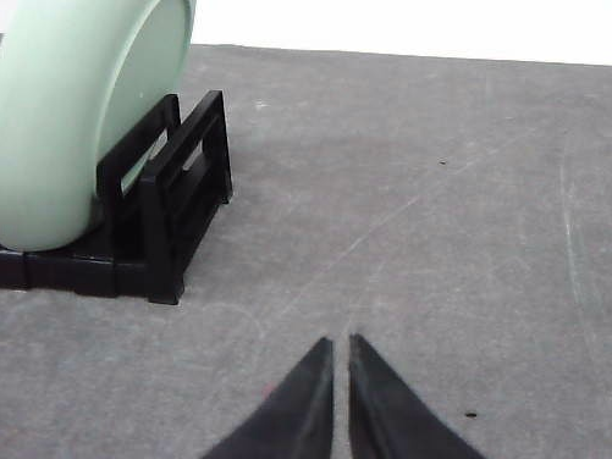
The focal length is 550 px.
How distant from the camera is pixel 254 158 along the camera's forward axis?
1.452 feet

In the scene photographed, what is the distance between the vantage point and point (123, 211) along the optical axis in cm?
30.2

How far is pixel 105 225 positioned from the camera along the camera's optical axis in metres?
0.29

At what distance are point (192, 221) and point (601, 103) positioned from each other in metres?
0.44

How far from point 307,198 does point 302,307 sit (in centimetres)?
11.3

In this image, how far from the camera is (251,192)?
399 mm

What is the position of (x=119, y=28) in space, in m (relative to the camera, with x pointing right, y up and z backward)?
(-0.077, 0.083, -0.235)

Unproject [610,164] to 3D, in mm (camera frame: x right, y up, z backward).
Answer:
(247, 53, -436)

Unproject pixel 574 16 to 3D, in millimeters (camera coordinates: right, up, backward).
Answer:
(312, 248, -625)

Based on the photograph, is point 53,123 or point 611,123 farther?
point 611,123

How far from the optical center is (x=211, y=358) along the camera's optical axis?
0.27 meters

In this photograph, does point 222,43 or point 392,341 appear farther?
point 222,43

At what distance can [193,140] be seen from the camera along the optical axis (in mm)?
312

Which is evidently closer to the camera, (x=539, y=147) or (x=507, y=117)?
(x=539, y=147)

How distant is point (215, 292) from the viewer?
310mm

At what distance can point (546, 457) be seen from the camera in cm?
22.3

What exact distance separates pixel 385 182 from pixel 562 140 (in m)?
0.18

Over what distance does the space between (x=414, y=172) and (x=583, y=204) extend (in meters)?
0.12

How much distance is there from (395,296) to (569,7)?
0.50m

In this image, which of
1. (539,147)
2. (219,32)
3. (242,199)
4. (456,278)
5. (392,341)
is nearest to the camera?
(392,341)

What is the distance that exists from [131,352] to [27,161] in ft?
0.33

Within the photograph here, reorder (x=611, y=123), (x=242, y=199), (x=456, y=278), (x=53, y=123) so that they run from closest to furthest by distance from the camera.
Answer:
(x=53, y=123)
(x=456, y=278)
(x=242, y=199)
(x=611, y=123)

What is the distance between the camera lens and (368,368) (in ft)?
0.35
